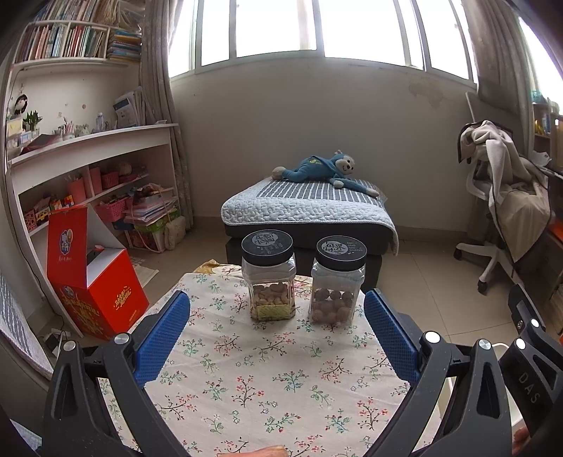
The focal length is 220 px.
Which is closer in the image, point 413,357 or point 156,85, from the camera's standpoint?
point 413,357

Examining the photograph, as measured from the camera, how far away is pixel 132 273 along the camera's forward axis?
2.279 feet

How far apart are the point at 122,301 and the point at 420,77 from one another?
69.56 inches

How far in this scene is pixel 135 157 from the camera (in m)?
1.144

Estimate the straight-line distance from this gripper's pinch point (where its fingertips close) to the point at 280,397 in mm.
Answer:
258

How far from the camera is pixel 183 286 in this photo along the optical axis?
51.4 cm

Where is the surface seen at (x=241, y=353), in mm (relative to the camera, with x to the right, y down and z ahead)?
(-64, 218, 345)

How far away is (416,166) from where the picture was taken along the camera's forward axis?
100.9 centimetres

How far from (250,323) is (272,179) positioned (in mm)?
718

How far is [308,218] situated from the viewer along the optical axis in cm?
63.7

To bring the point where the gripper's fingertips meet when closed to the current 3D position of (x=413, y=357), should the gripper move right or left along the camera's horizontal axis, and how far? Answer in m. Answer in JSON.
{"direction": "right", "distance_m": 0.052}

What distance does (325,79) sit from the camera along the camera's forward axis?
0.920m

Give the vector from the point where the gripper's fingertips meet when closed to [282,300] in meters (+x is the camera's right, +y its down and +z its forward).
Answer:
(0.010, 0.093, 0.265)

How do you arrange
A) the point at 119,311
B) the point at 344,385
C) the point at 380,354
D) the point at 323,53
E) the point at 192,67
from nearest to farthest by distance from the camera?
the point at 344,385
the point at 380,354
the point at 119,311
the point at 323,53
the point at 192,67

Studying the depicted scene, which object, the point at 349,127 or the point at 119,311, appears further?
the point at 349,127

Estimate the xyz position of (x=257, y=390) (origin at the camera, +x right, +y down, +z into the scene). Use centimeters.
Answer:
(-3.1, 25.0, 27.8)

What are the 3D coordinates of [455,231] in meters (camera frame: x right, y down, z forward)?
(1.185, -0.009, 1.084)

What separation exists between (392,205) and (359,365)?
3.496 feet

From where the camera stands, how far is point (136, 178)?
111.2 centimetres

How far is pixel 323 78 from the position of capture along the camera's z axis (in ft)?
3.017

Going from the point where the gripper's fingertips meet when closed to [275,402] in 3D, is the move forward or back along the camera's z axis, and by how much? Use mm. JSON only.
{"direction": "forward", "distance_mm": 126}

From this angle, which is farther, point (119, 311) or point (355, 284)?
point (119, 311)

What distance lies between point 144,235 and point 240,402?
118.4 centimetres

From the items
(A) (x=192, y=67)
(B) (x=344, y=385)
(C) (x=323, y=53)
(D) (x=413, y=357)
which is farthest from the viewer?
(A) (x=192, y=67)

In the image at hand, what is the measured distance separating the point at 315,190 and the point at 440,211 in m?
0.923

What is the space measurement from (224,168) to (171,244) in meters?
0.563

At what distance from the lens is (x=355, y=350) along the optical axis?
335mm
